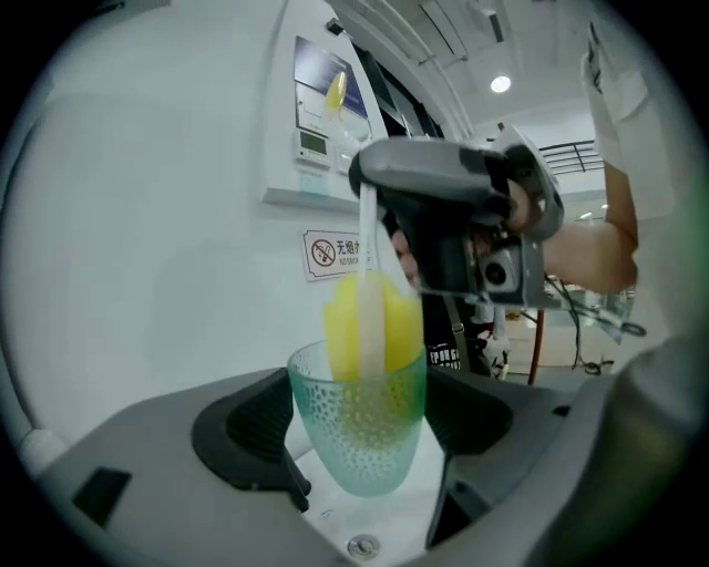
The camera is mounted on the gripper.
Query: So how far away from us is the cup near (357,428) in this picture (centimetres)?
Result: Close to 4.6 centimetres.
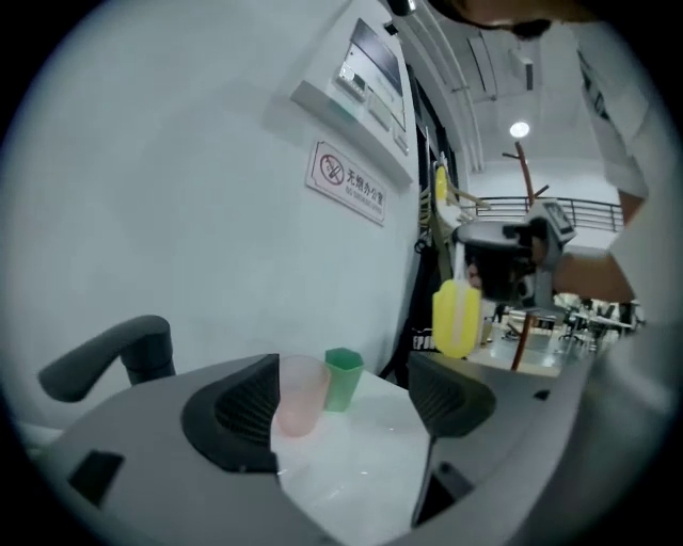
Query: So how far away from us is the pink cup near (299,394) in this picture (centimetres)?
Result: Close to 16.1 centimetres.
